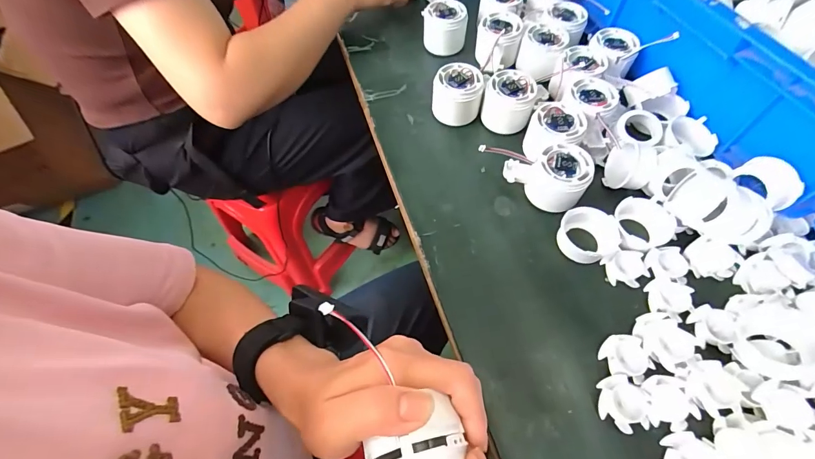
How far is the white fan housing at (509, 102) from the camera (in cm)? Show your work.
Endpoints: (509, 69), (509, 135)
Actual span ~ 7.9 cm
Span in the image = 135 - 69 = 66 px
Focal length ~ 380 px
Depth = focal length * actual span / span in the image = 380 * 7.9 / 66 = 45.5 cm
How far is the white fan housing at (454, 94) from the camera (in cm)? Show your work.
Endpoints: (457, 62), (457, 127)
Actual span ~ 7.9 cm
Span in the image = 127 - 62 = 65 px
Depth = focal length * actual span / span in the image = 380 * 7.9 / 65 = 46.2 cm
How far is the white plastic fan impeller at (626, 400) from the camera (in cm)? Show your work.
Endpoints: (623, 375), (623, 433)
Actual span ~ 4.7 cm
Span in the image = 433 - 375 = 58 px
Depth = focal length * actual span / span in the image = 380 * 4.7 / 58 = 30.8 cm
